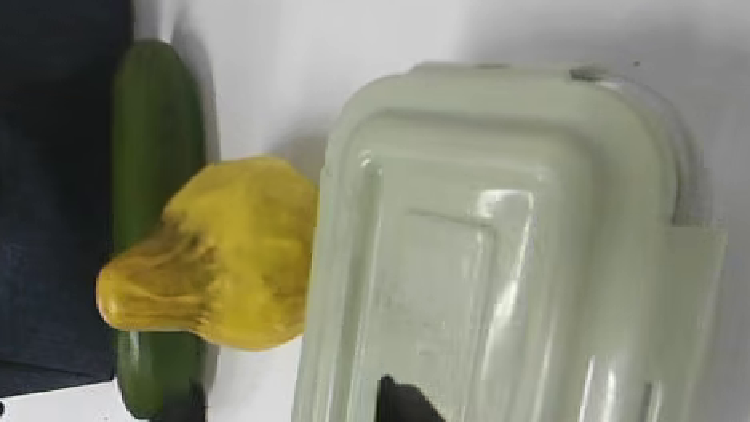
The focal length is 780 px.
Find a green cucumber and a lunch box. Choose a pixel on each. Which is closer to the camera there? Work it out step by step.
Green cucumber: pixel (155, 128), depth ≈ 34.4 cm
Lunch box: pixel (499, 290), depth ≈ 18.5 cm
Depths: 18.5 < 34.4
Closer to the camera: lunch box
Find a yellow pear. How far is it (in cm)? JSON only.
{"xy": [216, 256], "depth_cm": 27.0}
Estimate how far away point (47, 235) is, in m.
0.381
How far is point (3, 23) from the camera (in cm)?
35.5
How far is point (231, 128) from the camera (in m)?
0.355
